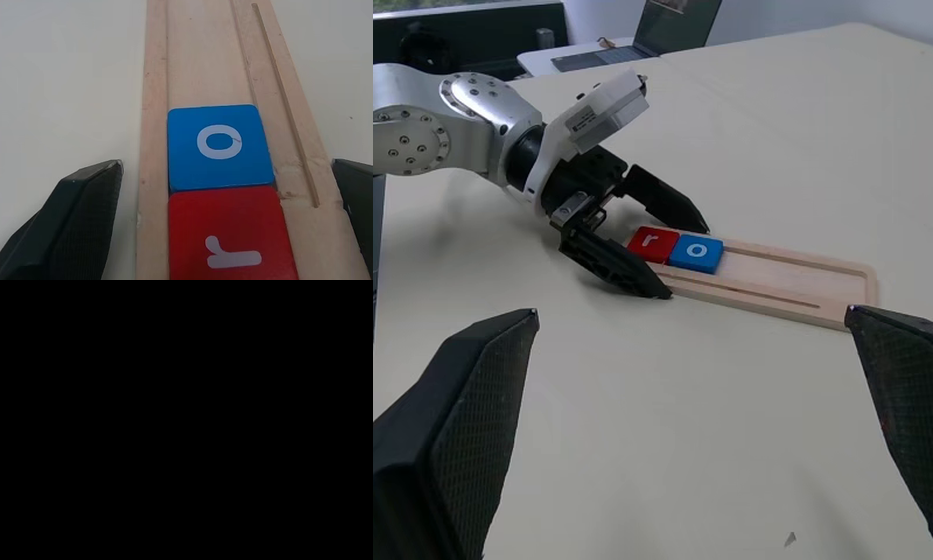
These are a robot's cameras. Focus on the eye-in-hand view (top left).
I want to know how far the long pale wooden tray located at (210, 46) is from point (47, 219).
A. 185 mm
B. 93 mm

B.

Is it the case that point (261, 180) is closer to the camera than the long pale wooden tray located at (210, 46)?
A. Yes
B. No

A.

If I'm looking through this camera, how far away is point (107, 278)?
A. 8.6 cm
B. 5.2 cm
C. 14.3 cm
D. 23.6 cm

A.

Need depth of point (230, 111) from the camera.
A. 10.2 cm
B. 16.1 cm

A.

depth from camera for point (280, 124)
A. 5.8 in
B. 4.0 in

B.

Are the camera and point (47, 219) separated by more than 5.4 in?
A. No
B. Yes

A.

